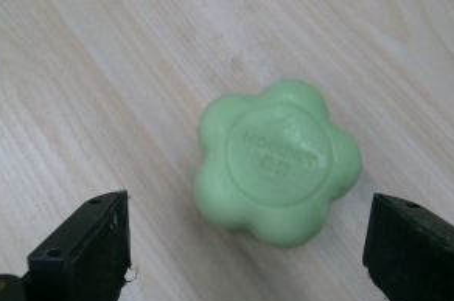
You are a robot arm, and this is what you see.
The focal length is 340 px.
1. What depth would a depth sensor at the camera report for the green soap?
approx. 0.121 m
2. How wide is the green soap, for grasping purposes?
approx. 0.057 m
